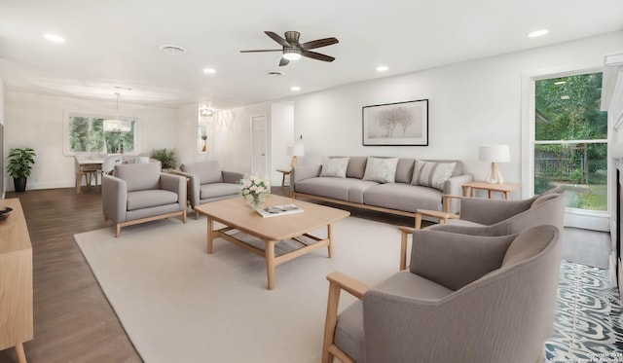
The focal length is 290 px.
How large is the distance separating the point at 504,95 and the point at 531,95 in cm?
30

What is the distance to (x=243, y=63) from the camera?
448 cm

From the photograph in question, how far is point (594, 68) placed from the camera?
11.5ft

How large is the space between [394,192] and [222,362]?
3.13 meters

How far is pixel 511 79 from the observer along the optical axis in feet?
13.1

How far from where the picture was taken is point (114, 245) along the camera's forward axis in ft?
10.6

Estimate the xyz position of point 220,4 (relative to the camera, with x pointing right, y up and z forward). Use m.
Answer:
(-0.82, 1.61, 2.66)

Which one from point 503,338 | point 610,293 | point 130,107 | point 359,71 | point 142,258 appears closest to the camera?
point 503,338

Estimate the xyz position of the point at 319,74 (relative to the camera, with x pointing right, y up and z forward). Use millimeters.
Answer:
(145, 1872, 5129)

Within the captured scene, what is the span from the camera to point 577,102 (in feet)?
12.2

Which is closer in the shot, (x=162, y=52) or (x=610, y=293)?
(x=610, y=293)

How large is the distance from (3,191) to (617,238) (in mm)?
9373

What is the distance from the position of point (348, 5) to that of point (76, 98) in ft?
26.3

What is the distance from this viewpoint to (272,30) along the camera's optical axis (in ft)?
10.6

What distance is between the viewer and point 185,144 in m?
9.04

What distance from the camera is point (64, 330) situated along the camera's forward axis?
176 cm

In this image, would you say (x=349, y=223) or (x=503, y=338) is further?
(x=349, y=223)

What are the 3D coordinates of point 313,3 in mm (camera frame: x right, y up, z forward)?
(22, 1598, 2631)

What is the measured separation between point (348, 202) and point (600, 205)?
10.4 ft

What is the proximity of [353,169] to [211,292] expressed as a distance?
370 centimetres

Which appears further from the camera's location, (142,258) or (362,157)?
(362,157)

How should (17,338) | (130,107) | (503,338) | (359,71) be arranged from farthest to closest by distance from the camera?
(130,107)
(359,71)
(17,338)
(503,338)

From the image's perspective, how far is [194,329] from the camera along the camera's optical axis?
5.85ft
